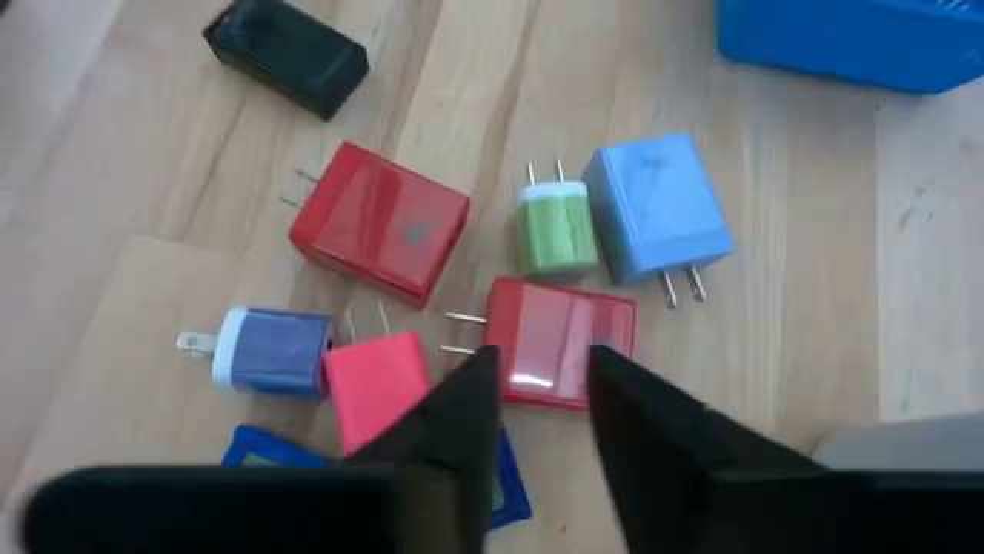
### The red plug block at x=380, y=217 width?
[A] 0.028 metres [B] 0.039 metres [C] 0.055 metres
C

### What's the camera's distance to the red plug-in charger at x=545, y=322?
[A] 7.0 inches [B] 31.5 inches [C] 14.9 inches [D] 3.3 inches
A

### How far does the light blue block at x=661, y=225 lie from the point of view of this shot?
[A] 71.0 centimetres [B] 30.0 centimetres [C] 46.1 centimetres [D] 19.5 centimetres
D

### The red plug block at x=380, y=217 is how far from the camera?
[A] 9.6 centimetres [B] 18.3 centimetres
B

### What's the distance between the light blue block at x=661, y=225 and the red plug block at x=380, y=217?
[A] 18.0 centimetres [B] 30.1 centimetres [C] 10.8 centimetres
C

